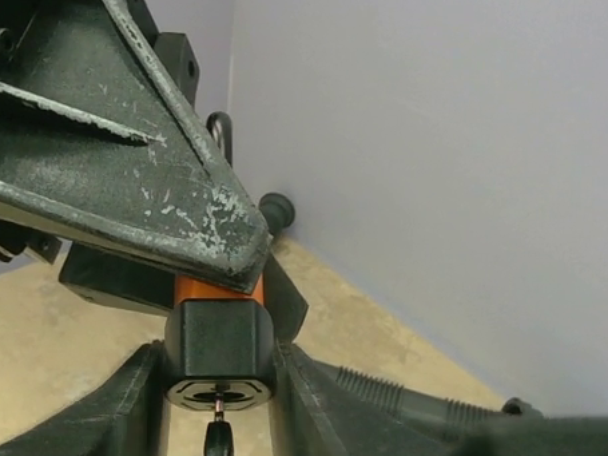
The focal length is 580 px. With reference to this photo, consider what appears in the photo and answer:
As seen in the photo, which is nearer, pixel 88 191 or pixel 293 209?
pixel 88 191

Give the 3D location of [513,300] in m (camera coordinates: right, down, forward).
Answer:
(0.198, 0.069, 0.584)

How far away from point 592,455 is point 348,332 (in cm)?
64.5

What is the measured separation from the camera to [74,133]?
121 mm

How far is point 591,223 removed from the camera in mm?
509

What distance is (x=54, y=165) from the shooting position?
0.118 metres

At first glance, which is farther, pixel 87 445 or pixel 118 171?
pixel 118 171

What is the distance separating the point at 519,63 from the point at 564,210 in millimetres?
131

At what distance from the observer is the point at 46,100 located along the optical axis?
118 mm

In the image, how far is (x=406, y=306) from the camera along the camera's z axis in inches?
27.19

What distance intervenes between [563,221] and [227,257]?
1.567 feet

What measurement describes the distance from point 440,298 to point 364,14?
314 millimetres

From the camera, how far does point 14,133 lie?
122 millimetres

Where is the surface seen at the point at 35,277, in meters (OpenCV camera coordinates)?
(-0.331, 0.061, 0.679)

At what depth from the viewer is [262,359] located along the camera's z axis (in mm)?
113

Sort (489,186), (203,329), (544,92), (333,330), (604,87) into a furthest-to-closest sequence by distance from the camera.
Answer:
(333,330), (489,186), (544,92), (604,87), (203,329)

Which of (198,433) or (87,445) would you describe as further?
(198,433)

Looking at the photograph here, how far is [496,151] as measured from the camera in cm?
55.5

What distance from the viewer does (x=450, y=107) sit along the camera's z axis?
1.892 feet

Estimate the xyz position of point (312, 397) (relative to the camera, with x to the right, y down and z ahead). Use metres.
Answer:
(0.001, 0.028, 0.097)

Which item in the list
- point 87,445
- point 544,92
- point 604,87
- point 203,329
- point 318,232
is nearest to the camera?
point 87,445

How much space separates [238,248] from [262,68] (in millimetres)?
692

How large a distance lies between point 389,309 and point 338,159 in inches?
7.41
